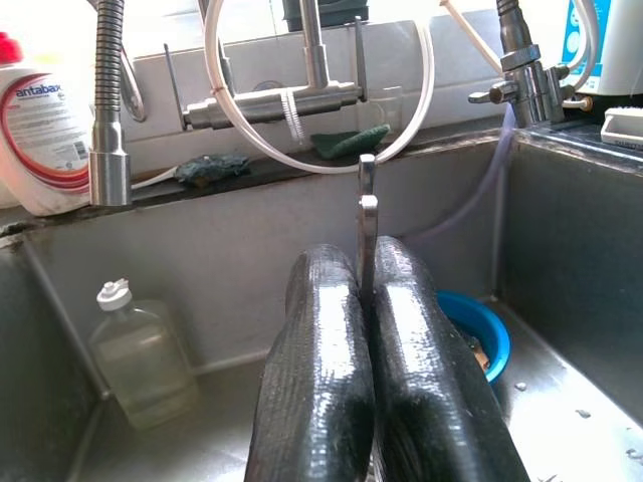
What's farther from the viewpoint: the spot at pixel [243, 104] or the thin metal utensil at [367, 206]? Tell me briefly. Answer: My answer is the spot at pixel [243, 104].
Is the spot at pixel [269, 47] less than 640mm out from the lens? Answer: yes
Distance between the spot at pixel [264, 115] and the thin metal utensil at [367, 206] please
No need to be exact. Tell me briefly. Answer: approx 344mm
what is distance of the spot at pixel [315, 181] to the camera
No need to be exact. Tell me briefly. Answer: Approximately 412mm.
